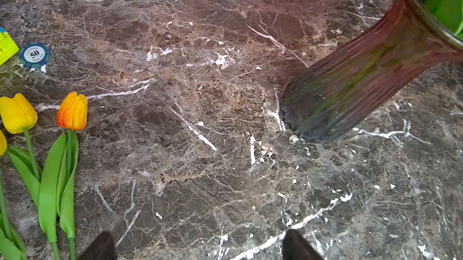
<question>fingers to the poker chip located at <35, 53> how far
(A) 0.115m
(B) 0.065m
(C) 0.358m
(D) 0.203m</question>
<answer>C</answer>
